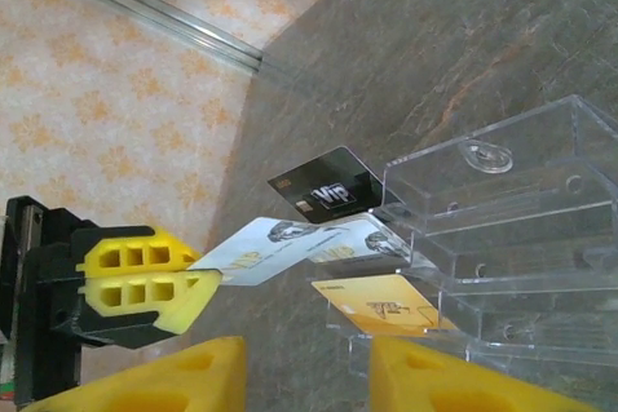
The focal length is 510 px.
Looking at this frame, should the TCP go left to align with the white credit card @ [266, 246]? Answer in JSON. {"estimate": true}
